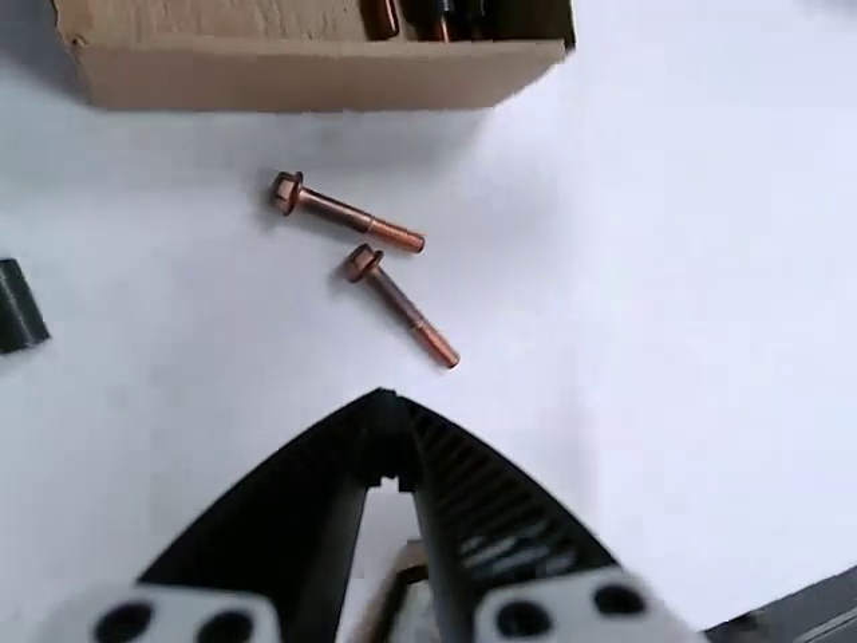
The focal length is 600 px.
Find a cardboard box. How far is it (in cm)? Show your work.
Pixel: (307, 71)
Edges: (74, 56), (563, 56)
Size in the image = 563 - 74 = 489 px
Physical size ~ 18.2 cm
Depth = focal length * physical size / size in the image = 600 * 18.2 / 489 = 22.3 cm
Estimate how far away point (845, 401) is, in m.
0.408
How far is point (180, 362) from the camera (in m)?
0.258
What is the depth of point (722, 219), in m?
0.373
